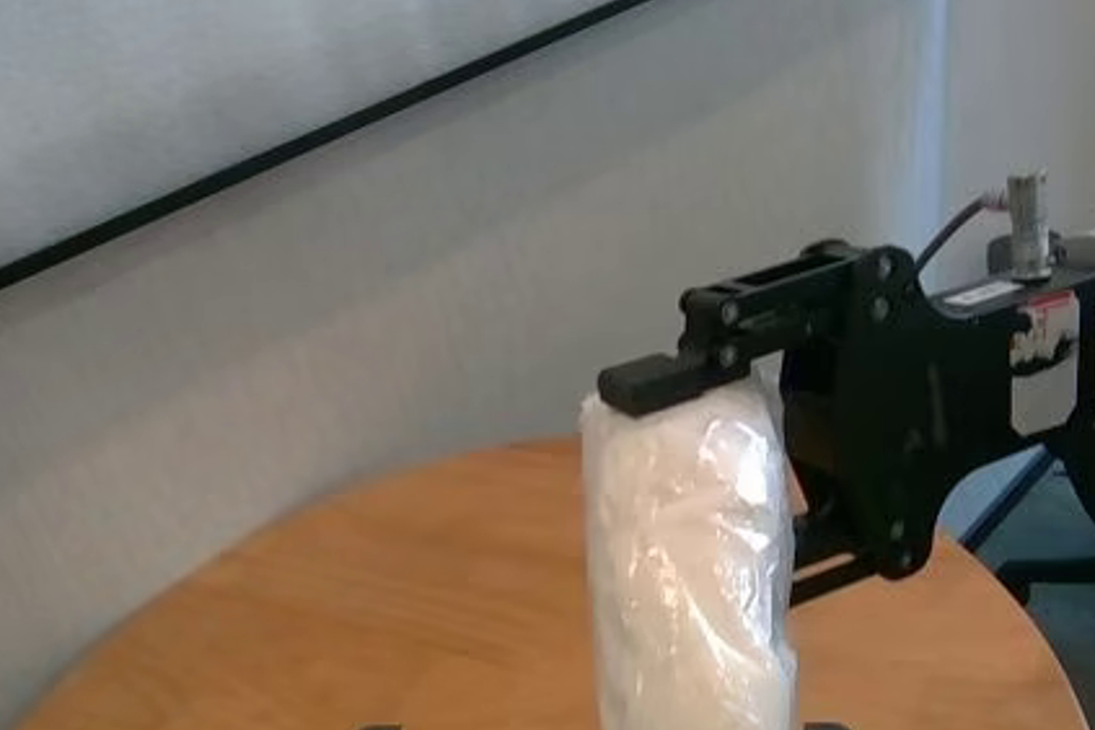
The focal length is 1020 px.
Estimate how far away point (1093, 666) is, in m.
1.40
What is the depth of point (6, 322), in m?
0.60
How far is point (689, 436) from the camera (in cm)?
22.2
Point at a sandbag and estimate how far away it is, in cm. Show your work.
Pixel: (695, 651)
Opposite edges: (593, 659), (792, 651)
Size in the image = √((792 - 593)² + (659 - 651)²) = 199 px
Actual size ≈ 3.9 cm
Depth = focal length × actual size / size in the image = 1020 × 3.9 / 199 = 20.0 cm
